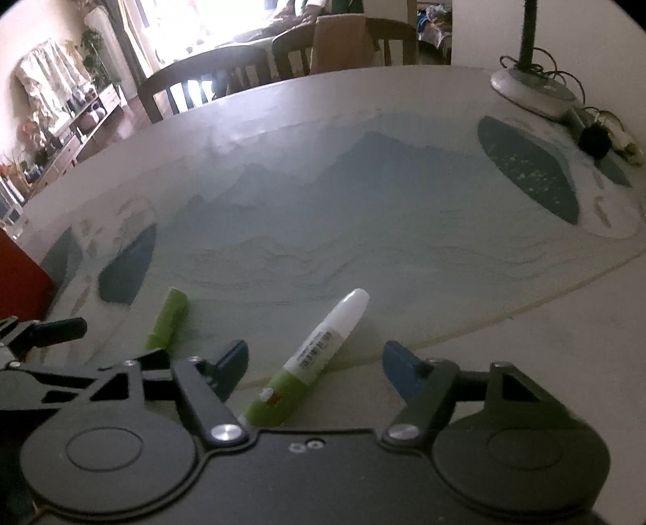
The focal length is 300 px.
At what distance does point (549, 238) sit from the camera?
7.75 inches

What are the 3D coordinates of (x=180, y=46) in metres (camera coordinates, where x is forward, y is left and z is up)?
(3.258, 2.104, 3.540)

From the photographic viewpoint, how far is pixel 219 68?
0.713 meters

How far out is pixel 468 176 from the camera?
247 mm

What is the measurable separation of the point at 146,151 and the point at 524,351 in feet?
1.692

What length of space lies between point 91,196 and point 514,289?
0.530 m

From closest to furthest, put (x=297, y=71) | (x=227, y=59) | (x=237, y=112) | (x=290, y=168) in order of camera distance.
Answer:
(x=290, y=168) → (x=237, y=112) → (x=227, y=59) → (x=297, y=71)

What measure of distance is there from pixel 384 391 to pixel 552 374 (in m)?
0.115

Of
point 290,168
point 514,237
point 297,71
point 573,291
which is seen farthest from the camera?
point 297,71

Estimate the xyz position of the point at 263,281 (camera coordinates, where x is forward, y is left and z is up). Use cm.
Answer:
(21.5, 3.9, -0.3)

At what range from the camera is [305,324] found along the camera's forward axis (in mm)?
192

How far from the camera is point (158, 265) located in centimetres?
24.3

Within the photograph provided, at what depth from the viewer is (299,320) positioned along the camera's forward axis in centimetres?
19.4

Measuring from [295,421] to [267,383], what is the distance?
0.028m

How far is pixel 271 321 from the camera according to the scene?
0.197 m

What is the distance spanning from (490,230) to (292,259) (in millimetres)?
159

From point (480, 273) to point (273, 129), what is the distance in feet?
0.948

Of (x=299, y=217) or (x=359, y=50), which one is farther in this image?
(x=359, y=50)

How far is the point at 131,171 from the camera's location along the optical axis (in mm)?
358

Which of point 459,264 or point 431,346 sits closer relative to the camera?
point 431,346

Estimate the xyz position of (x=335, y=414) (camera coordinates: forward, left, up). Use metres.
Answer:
(0.158, -0.010, -0.078)

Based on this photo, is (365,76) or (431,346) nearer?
(431,346)

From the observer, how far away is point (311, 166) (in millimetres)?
283
